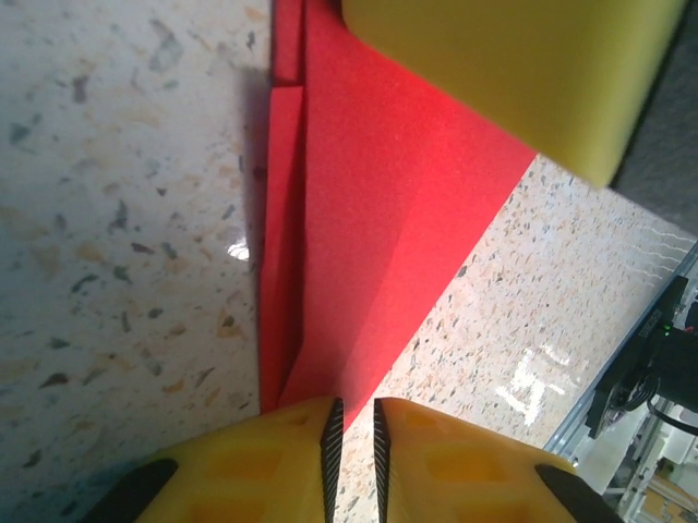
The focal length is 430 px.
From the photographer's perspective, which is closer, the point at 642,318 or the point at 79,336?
the point at 79,336

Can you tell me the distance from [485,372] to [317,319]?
0.096 m

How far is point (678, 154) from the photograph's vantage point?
3.8cm

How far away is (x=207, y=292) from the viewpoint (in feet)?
0.204

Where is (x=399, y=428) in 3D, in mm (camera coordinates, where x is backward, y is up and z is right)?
(-73, -29, 9)

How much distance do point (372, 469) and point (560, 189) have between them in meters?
0.106

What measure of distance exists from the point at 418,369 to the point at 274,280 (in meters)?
0.062

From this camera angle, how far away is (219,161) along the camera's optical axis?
0.056 metres

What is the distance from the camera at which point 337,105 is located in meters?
0.063

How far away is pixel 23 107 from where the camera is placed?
0.134 ft

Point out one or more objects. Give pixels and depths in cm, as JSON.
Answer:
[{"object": "paper", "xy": [383, 218], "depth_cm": 8.0}]

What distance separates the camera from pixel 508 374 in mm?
170

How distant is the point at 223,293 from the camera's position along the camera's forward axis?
64 mm

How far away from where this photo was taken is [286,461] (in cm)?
6.3

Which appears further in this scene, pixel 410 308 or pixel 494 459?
pixel 410 308

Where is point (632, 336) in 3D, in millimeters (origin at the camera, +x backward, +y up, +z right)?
(-364, -65, 245)

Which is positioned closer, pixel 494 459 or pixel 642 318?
pixel 494 459

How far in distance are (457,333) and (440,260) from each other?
0.033 m
